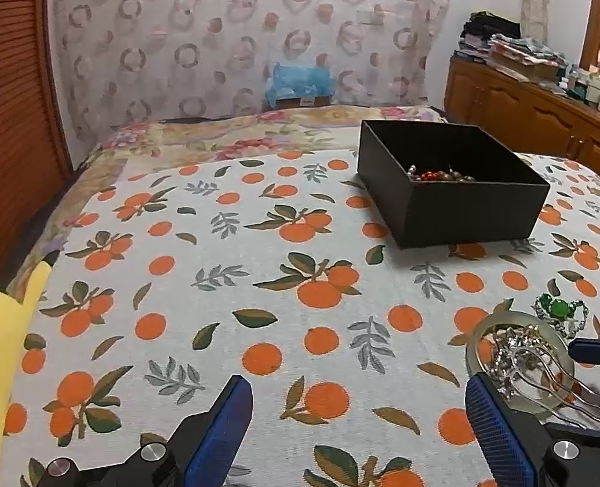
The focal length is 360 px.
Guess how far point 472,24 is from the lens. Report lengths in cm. 175.9
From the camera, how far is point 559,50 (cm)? 147.0
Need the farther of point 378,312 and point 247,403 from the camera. point 378,312
